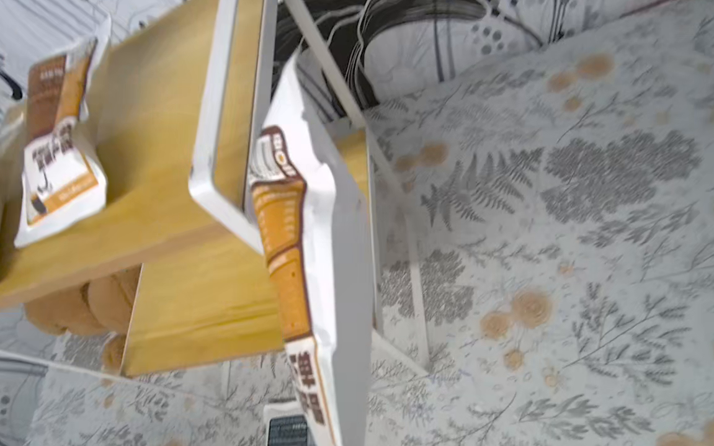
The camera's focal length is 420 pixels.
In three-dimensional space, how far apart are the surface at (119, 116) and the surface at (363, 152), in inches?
around 8.3 in
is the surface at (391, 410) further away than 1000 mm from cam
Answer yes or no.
no
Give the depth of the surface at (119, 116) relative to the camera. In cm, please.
around 28.2 cm
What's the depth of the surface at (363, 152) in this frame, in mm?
around 414 mm
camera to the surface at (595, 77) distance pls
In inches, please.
around 21.0 in
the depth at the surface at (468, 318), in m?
around 0.461 m
